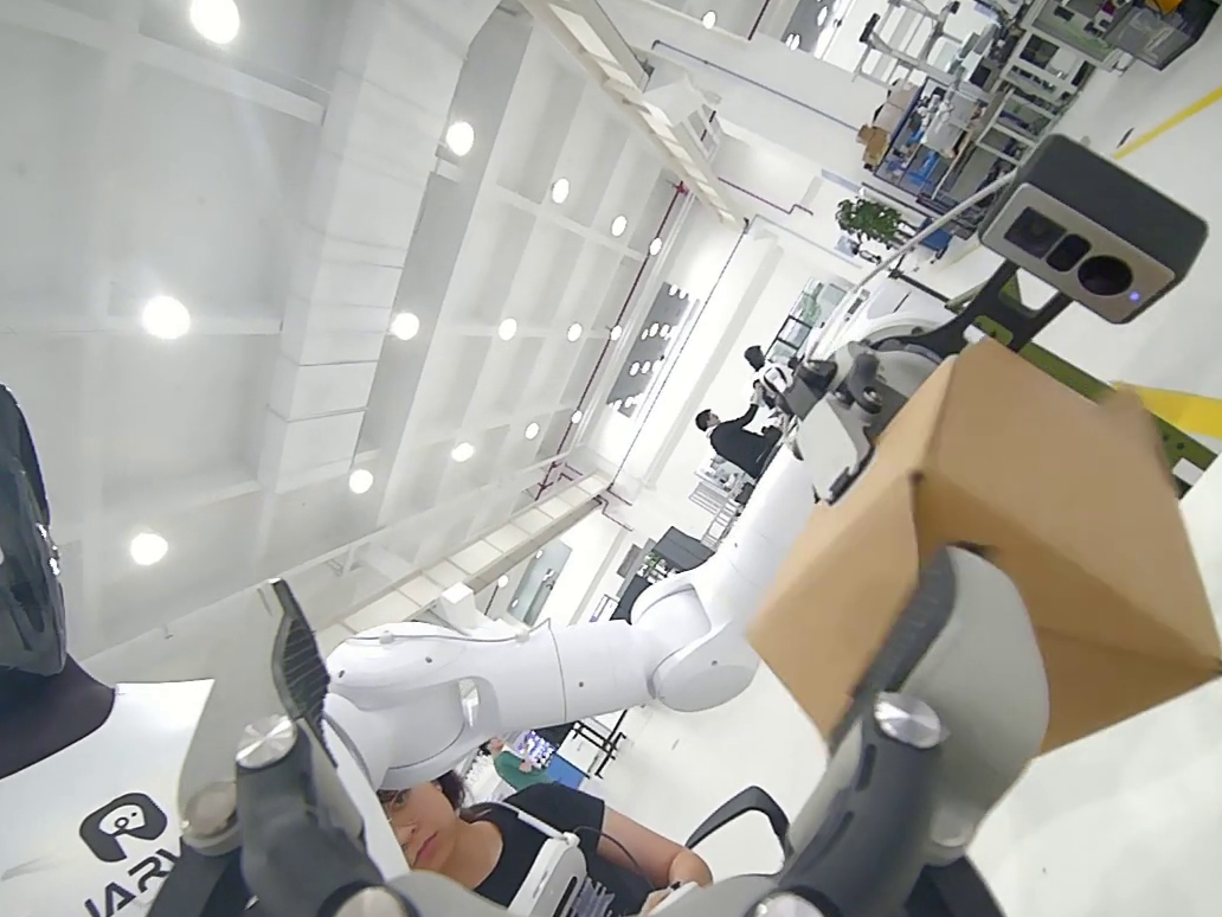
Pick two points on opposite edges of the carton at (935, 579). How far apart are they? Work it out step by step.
Physical size ≈ 13.1 cm
Endpoints: (760, 654), (1171, 480)
Size in the image = √((1171 - 760)² + (654 - 480)²) = 446 px
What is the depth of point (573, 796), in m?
0.878
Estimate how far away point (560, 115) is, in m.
4.312
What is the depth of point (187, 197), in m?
2.998
